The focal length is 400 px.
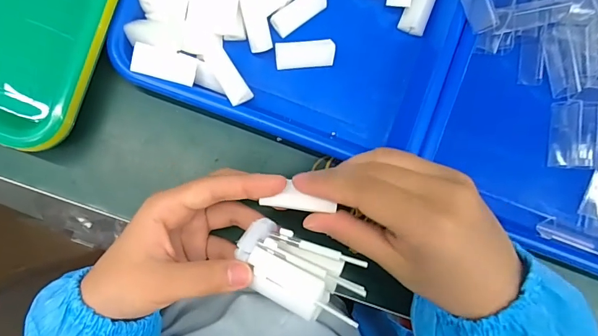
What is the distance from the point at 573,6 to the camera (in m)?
0.35

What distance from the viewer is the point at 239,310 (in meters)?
0.38

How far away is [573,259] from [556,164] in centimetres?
7.8

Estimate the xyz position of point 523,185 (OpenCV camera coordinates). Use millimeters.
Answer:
(187, 17, 371)

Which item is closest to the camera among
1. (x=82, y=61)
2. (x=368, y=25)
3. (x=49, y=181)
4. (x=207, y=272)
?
(x=207, y=272)

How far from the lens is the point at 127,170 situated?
12.07 inches

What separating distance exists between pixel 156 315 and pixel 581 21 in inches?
15.45

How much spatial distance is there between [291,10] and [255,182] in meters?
0.17

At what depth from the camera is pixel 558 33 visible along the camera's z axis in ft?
1.18

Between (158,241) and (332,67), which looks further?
(332,67)

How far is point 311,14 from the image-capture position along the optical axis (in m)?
0.33

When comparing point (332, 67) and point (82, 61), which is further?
point (332, 67)

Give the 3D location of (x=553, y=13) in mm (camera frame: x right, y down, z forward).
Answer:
(198, -122, 358)

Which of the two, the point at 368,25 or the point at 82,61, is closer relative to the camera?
the point at 82,61

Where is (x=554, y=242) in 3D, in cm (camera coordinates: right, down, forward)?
(20.5, 6.2, 35.7)

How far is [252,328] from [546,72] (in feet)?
1.11

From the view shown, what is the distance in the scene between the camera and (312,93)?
33.9 centimetres

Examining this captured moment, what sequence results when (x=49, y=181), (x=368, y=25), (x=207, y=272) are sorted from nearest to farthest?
(x=207, y=272) → (x=49, y=181) → (x=368, y=25)

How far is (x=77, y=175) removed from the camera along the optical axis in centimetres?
30.0

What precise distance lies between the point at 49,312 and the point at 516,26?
1.347 ft

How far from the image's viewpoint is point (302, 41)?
330mm

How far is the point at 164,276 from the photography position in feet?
0.72

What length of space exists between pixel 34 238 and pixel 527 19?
802mm
